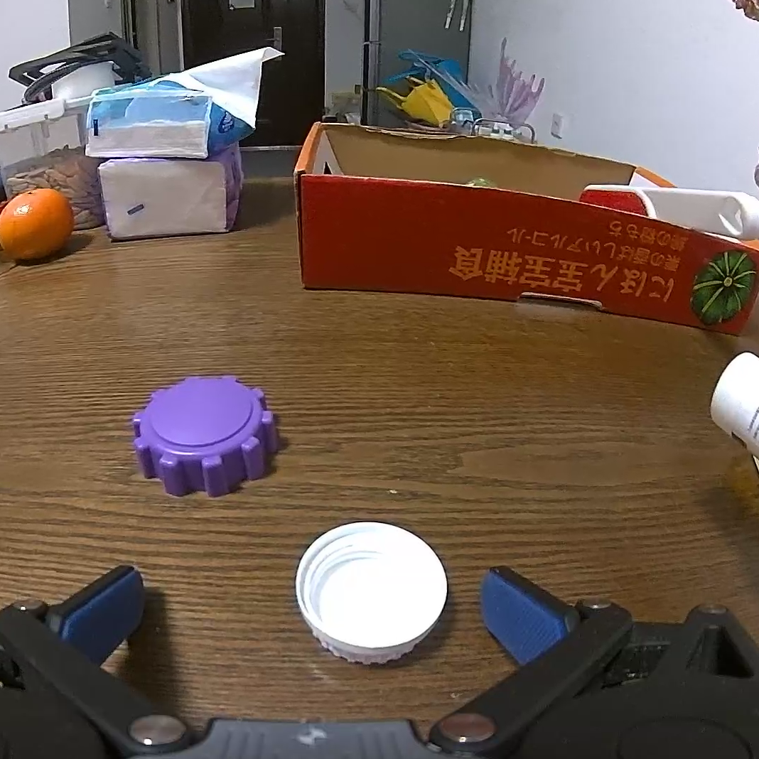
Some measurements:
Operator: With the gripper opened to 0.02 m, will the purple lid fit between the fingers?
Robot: no
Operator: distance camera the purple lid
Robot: about 0.185 m
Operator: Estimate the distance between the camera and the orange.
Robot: about 0.345 m
